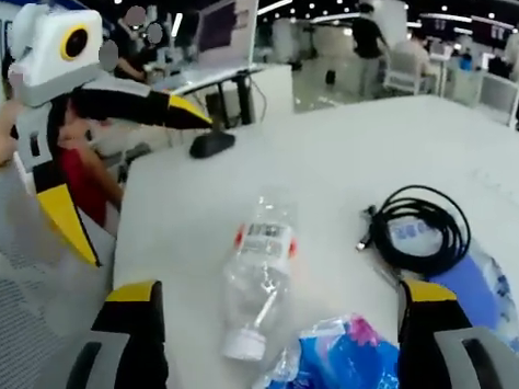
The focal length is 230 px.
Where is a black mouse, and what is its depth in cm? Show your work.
Location: (210, 144)
Endpoints: (190, 152), (233, 134)
Size in pixels = √((233 − 190)² + (152 − 134)²) = 47 px
Real size ≈ 9.6 cm
Depth = focal length × real size ÷ size in pixels = 230 × 9.6 ÷ 47 = 47.0 cm
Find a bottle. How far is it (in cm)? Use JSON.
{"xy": [258, 270], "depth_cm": 16.6}
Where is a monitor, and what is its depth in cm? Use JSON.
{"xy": [225, 38], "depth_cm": 60.0}
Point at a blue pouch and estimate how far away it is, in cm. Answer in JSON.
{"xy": [334, 359], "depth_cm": 12.1}
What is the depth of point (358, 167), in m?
0.367
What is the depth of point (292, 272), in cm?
21.4
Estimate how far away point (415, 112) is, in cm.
62.1
